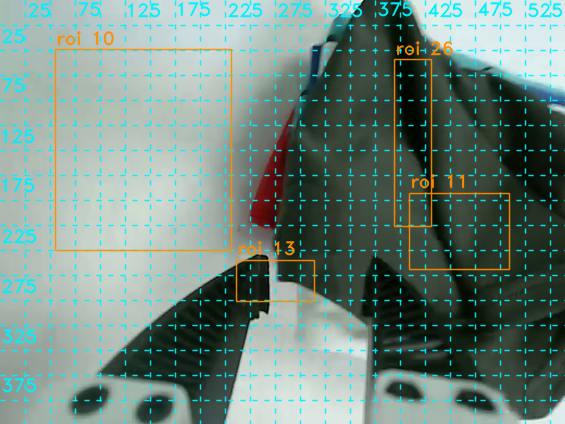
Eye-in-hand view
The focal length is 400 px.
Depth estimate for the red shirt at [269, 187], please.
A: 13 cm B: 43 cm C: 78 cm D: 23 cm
D: 23 cm
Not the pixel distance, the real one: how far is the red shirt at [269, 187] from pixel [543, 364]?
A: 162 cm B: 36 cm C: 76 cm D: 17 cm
D: 17 cm
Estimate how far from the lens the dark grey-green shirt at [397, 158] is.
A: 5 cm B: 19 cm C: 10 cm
B: 19 cm
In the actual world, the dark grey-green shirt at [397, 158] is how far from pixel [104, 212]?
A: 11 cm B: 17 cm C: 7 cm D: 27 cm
B: 17 cm
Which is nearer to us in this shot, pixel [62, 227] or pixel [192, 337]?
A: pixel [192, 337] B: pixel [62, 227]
A: pixel [192, 337]
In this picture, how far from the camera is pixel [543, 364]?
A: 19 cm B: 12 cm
A: 19 cm
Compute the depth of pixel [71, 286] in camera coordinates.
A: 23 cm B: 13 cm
A: 23 cm
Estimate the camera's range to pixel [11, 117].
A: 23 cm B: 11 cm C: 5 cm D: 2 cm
A: 23 cm
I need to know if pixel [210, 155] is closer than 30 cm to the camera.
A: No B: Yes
B: Yes
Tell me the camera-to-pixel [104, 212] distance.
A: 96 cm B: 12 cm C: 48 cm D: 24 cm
D: 24 cm
